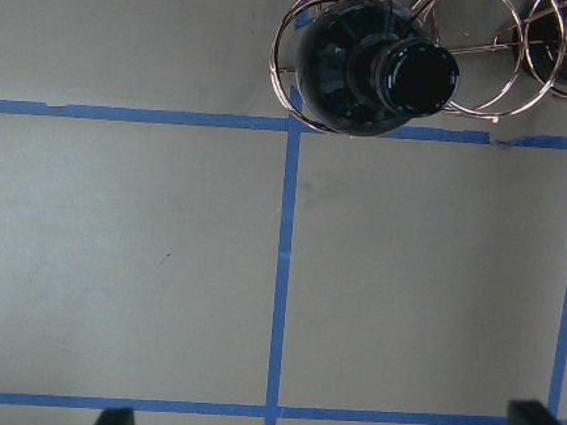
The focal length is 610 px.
depth at point (302, 285) ... 49.4 cm
point (295, 158) depth (from camera) ... 47.3 cm
distance from camera to point (519, 383) ... 51.9 cm
camera range to point (504, 137) ... 47.6 cm
point (218, 181) depth (from camera) ... 47.5 cm
depth reading for point (461, 29) ... 45.8 cm
